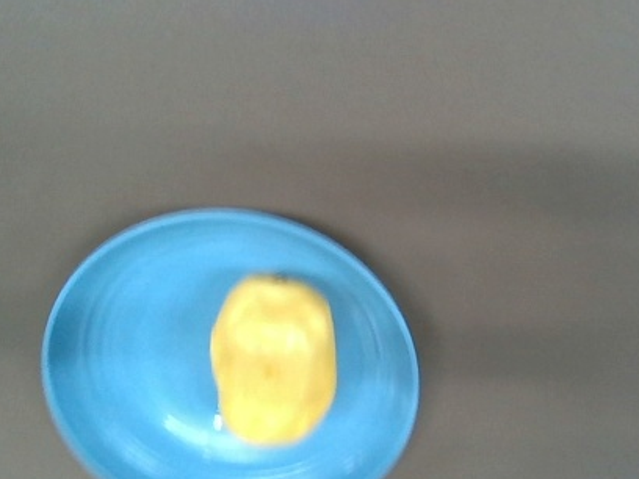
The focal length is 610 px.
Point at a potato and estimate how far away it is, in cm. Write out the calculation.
Location: (273, 359)
Edge pixels: (270, 274), (277, 444)
Size in the image = √((277 − 270)² + (444 − 274)²) = 170 px
True size ≈ 8.5 cm
Depth = focal length × true size ÷ size in the image = 610 × 8.5 ÷ 170 = 30.5 cm
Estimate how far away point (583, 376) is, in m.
0.35
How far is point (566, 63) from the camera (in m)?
0.28
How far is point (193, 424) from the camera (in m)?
0.35
